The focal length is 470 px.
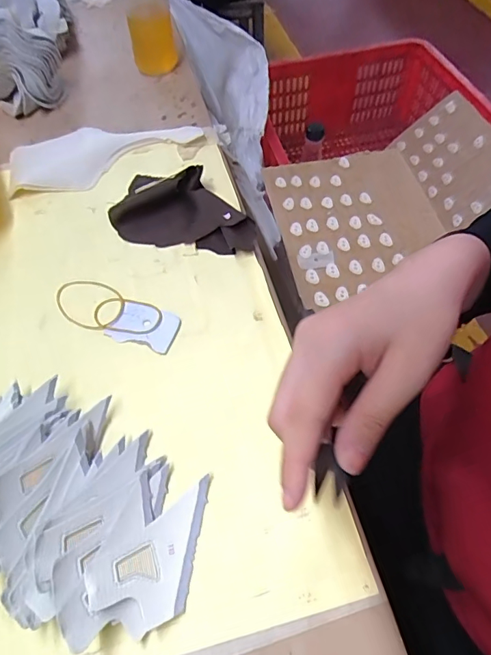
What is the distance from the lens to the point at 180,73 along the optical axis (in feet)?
1.83

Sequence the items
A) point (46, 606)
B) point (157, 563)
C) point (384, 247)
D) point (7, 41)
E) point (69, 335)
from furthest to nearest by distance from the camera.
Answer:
point (384, 247) > point (7, 41) > point (69, 335) > point (157, 563) > point (46, 606)

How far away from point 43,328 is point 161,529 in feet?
0.60

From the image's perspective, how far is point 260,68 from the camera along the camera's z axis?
789 millimetres

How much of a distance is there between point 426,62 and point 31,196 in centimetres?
92.3

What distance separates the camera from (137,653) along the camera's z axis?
9.84 inches

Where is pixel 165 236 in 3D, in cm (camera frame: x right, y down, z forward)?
(-7.1, -8.0, 41.5)

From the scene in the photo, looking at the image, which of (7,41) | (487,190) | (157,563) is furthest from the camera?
(487,190)

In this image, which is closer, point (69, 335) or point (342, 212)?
point (69, 335)

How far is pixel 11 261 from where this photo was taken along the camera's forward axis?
417 millimetres

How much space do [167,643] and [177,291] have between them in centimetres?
24.1

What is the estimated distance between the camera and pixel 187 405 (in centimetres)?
33.4

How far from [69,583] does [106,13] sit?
0.74 m

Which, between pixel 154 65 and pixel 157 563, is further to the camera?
pixel 154 65

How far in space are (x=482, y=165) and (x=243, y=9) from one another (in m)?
0.90

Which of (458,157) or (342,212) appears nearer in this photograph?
(342,212)

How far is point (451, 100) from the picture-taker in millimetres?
918

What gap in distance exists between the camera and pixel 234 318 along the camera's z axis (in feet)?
1.20

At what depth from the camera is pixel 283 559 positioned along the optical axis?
0.27m

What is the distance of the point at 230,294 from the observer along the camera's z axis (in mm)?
378

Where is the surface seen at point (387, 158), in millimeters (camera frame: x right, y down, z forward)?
(235, -280, 776)

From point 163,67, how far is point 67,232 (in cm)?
31.5

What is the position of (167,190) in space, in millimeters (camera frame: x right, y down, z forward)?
(-73, -127, 434)
